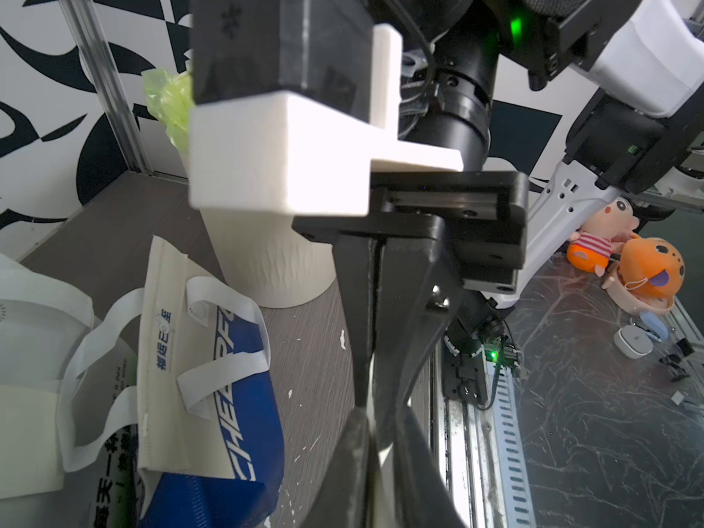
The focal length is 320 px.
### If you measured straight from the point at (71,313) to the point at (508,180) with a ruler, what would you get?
roughly 38.1 cm

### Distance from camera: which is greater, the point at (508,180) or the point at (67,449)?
the point at (67,449)

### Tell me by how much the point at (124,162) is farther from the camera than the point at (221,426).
roughly 49.4 cm

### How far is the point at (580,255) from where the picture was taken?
roughly 67.3 cm

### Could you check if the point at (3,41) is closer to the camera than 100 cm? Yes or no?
yes

